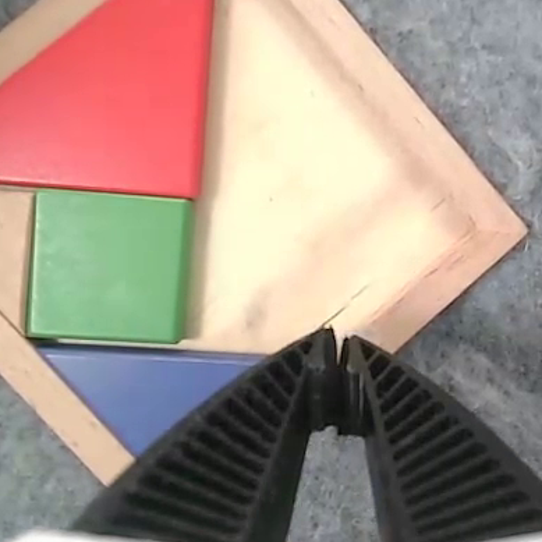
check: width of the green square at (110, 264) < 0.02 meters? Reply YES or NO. NO
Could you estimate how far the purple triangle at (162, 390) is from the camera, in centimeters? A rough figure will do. about 16 centimeters
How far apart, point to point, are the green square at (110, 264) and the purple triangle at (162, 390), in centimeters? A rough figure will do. about 3 centimeters
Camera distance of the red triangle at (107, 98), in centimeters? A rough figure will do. about 16 centimeters
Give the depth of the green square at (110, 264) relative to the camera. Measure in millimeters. about 156 millimeters
